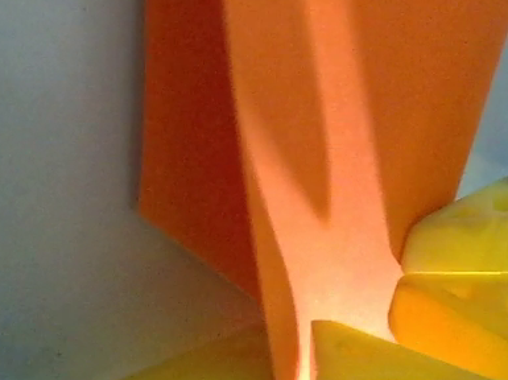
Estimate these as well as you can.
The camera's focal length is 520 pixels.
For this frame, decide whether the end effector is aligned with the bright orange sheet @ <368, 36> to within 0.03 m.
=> no
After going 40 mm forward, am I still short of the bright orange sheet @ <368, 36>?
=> no
